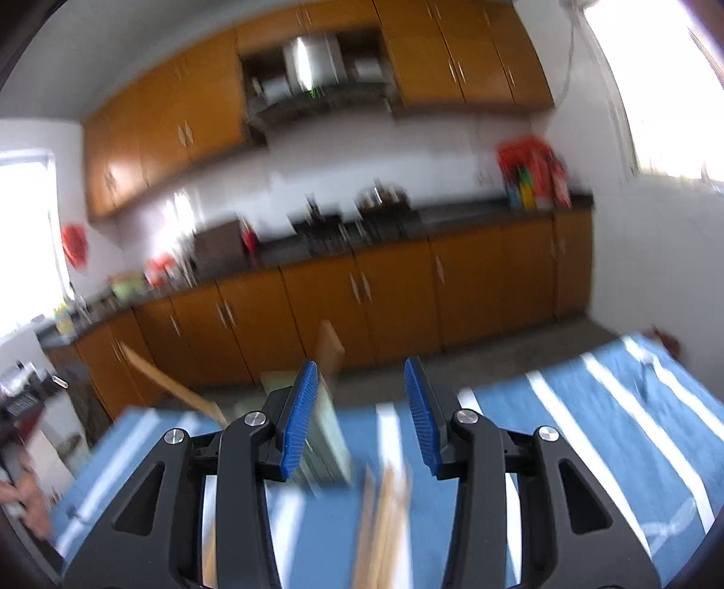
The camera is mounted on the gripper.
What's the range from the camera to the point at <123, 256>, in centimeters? about 186.9 cm
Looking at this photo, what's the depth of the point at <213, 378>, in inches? about 62.0 in
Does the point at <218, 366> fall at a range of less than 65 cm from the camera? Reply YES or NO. NO
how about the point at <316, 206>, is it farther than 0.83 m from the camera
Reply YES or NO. YES
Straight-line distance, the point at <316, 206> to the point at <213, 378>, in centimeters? about 125.1 cm
